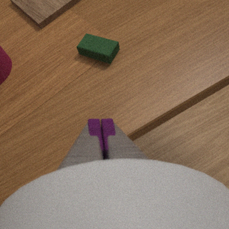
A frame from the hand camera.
What depth would a depth sensor at the camera report for the block at pixel (98, 48)? Round it. Don't use digits. Answer: thirty centimetres
Range to the spot at (176, 163)? Round it. Don't use digits. Answer: eighty-four centimetres
Next, the distance between the spot at (73, 76) and the block at pixel (98, 48). Round it. Don't use digits. Answer: five centimetres
Which sits closer to the camera, the spot at (164, 58) or the spot at (67, 29), in this frame? Answer: the spot at (164, 58)
